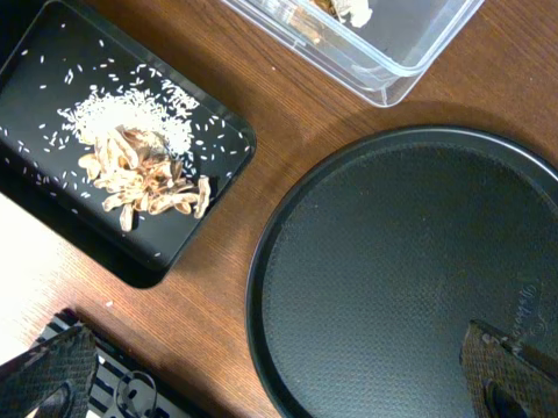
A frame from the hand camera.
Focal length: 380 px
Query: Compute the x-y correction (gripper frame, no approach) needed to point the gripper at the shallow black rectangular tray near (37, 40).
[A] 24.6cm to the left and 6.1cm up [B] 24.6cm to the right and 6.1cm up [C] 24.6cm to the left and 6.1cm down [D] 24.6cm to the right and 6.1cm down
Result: [A] 24.6cm to the left and 6.1cm up
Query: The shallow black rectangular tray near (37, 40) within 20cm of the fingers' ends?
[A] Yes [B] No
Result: [B] No
